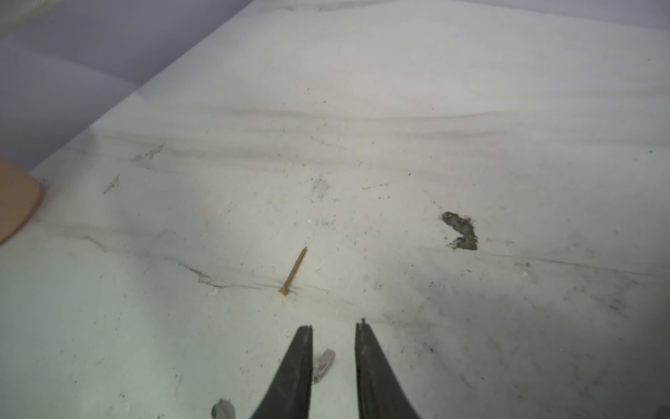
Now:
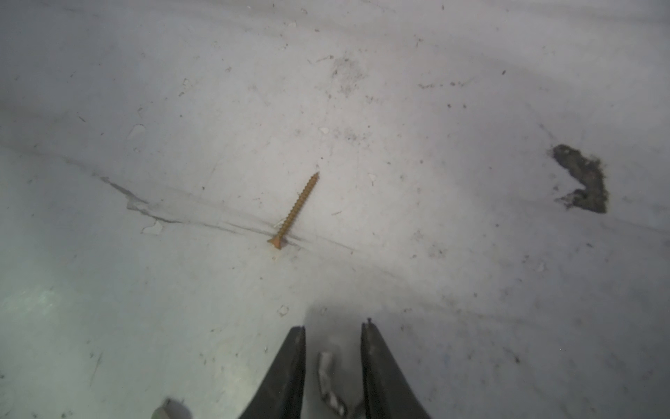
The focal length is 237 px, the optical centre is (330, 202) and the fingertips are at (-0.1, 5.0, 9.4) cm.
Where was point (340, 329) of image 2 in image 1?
[322, 342]
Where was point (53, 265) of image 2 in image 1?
[155, 322]
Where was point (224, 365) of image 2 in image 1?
[254, 373]
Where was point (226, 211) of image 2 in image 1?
[255, 276]
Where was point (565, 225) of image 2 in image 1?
[453, 260]
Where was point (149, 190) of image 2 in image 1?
[211, 269]
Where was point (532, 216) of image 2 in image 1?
[433, 257]
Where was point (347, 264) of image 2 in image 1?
[325, 300]
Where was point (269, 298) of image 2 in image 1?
[280, 327]
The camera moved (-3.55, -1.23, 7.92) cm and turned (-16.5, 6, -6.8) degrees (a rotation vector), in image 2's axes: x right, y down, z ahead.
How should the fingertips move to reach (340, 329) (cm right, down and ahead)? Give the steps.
Same point in image 1: (322, 342)
Lens distortion: small
Without the rotation = (322, 342) rotated by (16.5, -6, 6.8) degrees = (288, 259)
Parallax in y = 259 - 329 = -70 px
Pixels from centre = 259 - 202 = 57 px
Depth = (focal length · move down - pixels from centre · move ahead) / parallax = (237 · (-1.23) - 57 · 7.92) / (-70) = (-291.51 - 451.44) / (-70) = -742.95 / (-70) = 10.6 cm
Right of the camera ≈ 0.4 cm
Down from the camera ≈ 5.3 cm
Offset = (right, down, depth) - fingertips = (0.4, 5.3, 10.6) - (-0.1, 5.0, 9.4) = (0.5, 0.3, 1.2) cm
Would the fingertips close on that exact spot? maybe
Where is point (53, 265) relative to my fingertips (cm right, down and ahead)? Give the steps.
Same point in image 1: (155, 322)
Lens distortion: small
Without the rotation = (155, 322) rotated by (16.5, -6, 6.8) degrees = (122, 230)
Parallax in x = 122 - 53 = 69 px
Pixels from centre = 122 - 330 = -208 px
Depth = (focal length · move right - pixels from centre · move ahead) / parallax = (237 · (-3.55) - (-208) · 7.92) / 69 = (-841.35 - (-1647.36)) / 69 = 806.01 / 69 = 11.7 cm
Right of the camera ≈ -13.8 cm
Down from the camera ≈ 3.0 cm
Offset = (right, down, depth) - fingertips = (-13.8, 3.0, 11.7) - (-0.1, 5.0, 9.4) = (-13.7, -2.0, 2.3) cm
Would the fingertips close on that exact spot? no
